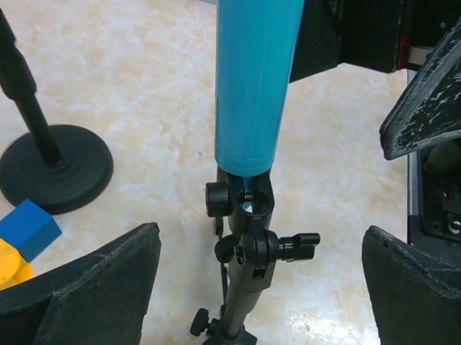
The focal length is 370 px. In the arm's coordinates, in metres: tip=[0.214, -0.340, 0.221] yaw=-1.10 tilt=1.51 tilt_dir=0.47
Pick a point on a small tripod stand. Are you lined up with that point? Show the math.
Small tripod stand: at (249, 251)
Going straight down, the gripper lands at: (250, 265)
Error right in the picture ≈ -0.001 m
Error up in the picture ≈ 0.003 m
Picture right, in the arm's axes = (cos(yaw), sin(yaw)) = (cos(-1.10), sin(-1.10)) = (0.454, -0.891)
Picture up, in the arm's axes = (-sin(yaw), cos(yaw)) = (0.891, 0.454)
Move = error right × picture right + error up × picture up = -0.001 × (0.454, -0.891) + 0.003 × (0.891, 0.454) = (0.002, 0.002) m
Goal = tip + move = (0.214, -0.340) + (0.002, 0.002) = (0.216, -0.338) m
Distance to move = √(0.002² + 0.002²) = 0.003 m
Lined up (within 0.02 m)? 0.003 < 0.02, so yes
